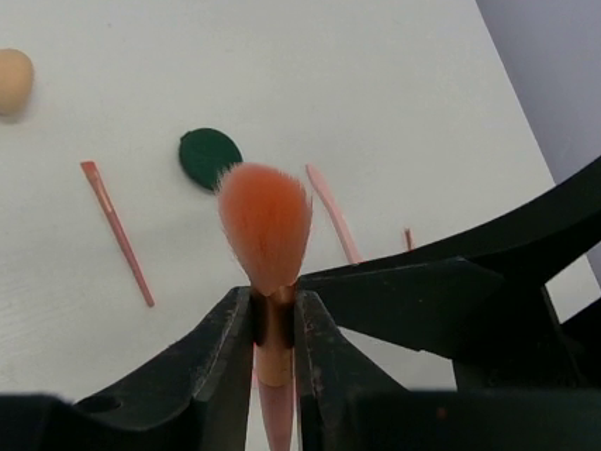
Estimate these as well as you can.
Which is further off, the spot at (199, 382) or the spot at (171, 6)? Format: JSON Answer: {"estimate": "spot at (171, 6)"}
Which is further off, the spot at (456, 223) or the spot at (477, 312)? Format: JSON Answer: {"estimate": "spot at (456, 223)"}
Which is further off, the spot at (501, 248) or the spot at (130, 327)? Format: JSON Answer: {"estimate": "spot at (130, 327)"}
